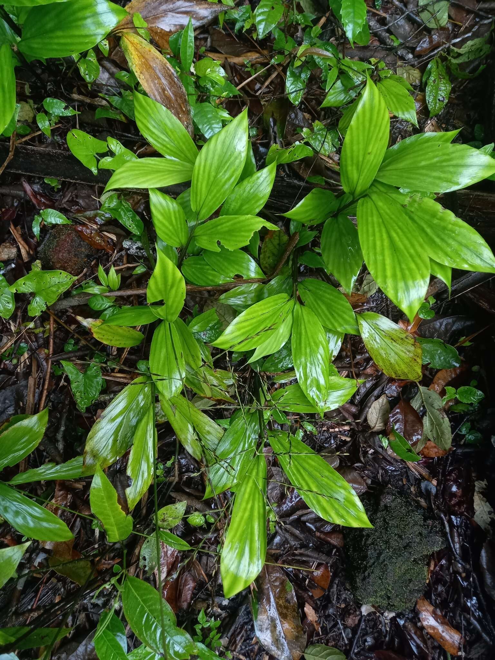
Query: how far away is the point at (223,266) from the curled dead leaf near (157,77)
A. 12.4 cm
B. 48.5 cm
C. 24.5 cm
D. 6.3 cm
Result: C
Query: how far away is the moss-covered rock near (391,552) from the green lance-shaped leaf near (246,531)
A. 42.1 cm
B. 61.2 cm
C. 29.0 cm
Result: C
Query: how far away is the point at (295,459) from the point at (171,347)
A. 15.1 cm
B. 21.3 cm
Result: B
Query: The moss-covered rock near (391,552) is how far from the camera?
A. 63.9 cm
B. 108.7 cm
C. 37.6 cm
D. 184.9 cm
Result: A
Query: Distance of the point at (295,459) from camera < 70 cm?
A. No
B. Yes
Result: B
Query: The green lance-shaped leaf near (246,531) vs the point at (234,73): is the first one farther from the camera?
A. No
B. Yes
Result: A
